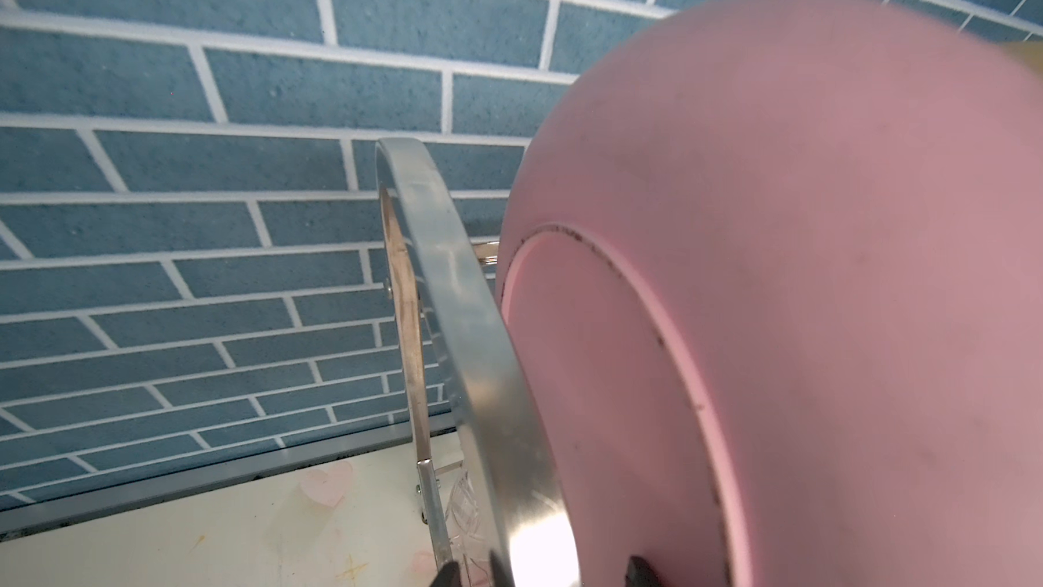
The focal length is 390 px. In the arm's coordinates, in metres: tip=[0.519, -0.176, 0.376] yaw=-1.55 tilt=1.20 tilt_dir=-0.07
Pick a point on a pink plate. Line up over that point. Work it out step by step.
Pink plate: pixel (843, 272)
Where the gripper would land: (538, 577)
Gap right in the image ≈ 0.024 m
Gap up in the image ≈ 0.017 m
Image right, in the arm's axes = (cos(yaw), sin(yaw)) = (cos(-1.55), sin(-1.55)) = (0.021, -1.000)
Image up, in the arm's axes = (-sin(yaw), cos(yaw)) = (1.000, 0.021)
Move = gap right * image right + gap up * image up = 0.024 * (0.021, -1.000) + 0.017 * (1.000, 0.021) = (0.018, -0.024) m
Target = tip + move = (0.519, -0.176) + (0.018, -0.024) = (0.537, -0.200) m
Distance to move = sqrt(0.018^2 + (-0.024)^2) = 0.030 m
Already lined up (within 0.02 m)? 0.030 >= 0.02, so no
